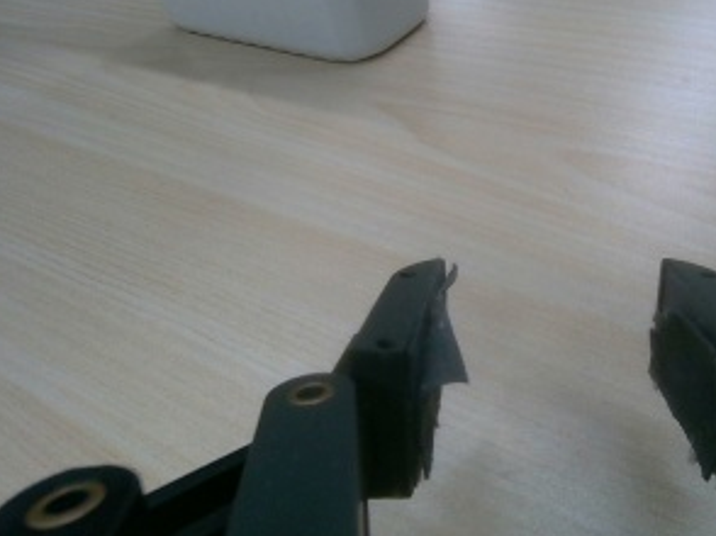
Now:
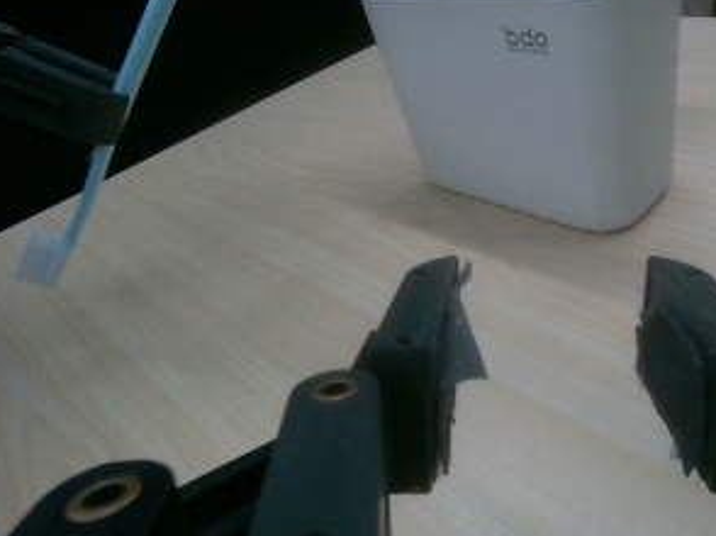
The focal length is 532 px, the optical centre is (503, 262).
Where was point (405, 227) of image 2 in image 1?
[138, 69]
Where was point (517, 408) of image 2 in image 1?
[231, 215]
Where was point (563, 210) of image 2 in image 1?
[308, 38]
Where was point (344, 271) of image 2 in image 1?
[55, 113]
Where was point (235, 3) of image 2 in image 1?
out of view
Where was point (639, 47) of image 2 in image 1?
out of view
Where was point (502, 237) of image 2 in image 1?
[248, 72]
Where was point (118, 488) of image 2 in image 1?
on the gripper
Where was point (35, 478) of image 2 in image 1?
out of view
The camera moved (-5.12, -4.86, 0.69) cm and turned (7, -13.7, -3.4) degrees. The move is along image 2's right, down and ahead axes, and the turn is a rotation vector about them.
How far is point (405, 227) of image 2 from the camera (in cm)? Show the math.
Match in image 1: (138, 69)
Lens distortion: small
Corrected for the turn = (138, 69) rotated by (-7, 13.7, 3.4) degrees = (318, 143)
Parallax in x = 318 - 405 = -87 px
Pixels from centre = 318 - 503 = -185 px
Depth = (focal length × move right - pixels from centre × move ahead) / parallax = (532 × (-5.12) - (-185) × 0.69) / (-87) = (-2723.84 - (-127.65)) / (-87) = -2596.19 / (-87) = 29.8 cm
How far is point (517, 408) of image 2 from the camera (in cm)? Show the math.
Match in image 1: (231, 215)
Lens distortion: small
Corrected for the turn = (231, 215) rotated by (-7, 13.7, 3.4) degrees = (378, 271)
Parallax in x = 378 - 517 = -139 px
Pixels from centre = 378 - 503 = -125 px
Depth = (focal length × move right - pixels from centre × move ahead) / parallax = (532 × (-5.12) - (-125) × 0.69) / (-139) = (-2723.84 - (-86.25)) / (-139) = -2637.59 / (-139) = 19.0 cm
